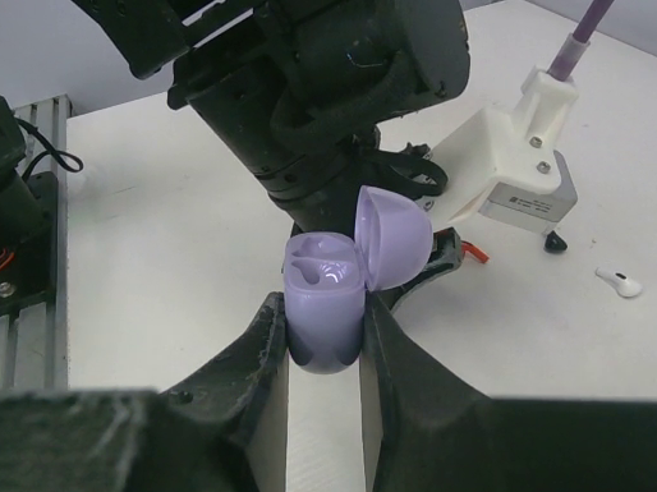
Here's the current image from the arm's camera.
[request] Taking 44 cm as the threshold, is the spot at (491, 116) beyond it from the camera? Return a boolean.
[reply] False
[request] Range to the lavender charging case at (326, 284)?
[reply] 12.0 cm.
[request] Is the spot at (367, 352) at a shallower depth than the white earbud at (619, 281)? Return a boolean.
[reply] True
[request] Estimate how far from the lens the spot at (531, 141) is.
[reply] 23.3 cm.
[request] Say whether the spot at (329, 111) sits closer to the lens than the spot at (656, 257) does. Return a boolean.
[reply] True
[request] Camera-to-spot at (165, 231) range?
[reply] 46.0 cm.
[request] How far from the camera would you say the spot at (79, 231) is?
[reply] 47.5 cm.
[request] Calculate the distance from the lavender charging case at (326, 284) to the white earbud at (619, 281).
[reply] 31.7 cm.
